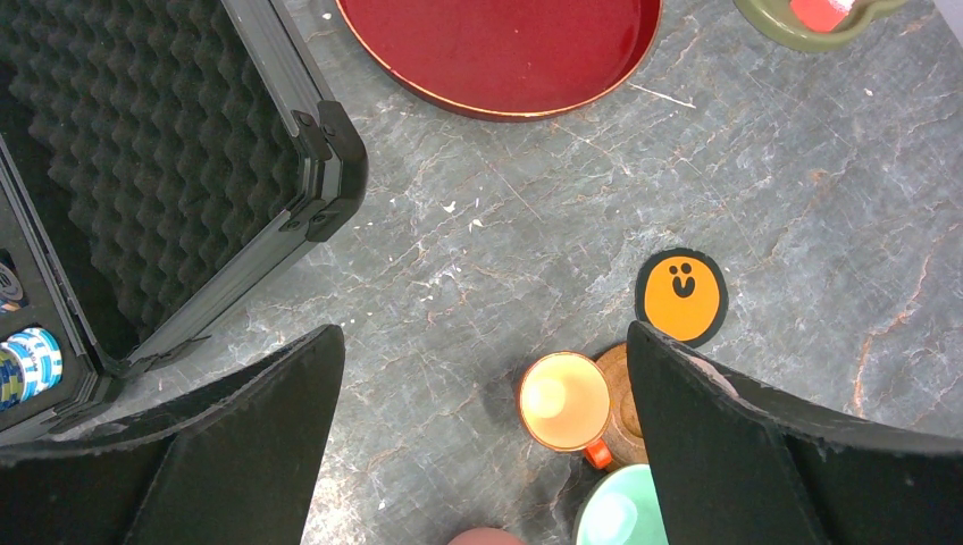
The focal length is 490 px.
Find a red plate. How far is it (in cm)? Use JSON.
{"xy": [503, 59], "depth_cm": 43.4}
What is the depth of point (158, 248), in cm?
28.6
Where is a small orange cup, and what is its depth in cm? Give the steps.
Pixel: (563, 391)
Edges: (563, 352), (565, 451)
Apparent size = √((565 − 563)² + (451 − 352)²) = 99 px
Real size ≈ 6.3 cm
Depth = focal length × real size ÷ apparent size = 490 × 6.3 ÷ 99 = 31.2 cm
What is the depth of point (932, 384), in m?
0.432
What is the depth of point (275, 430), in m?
0.100
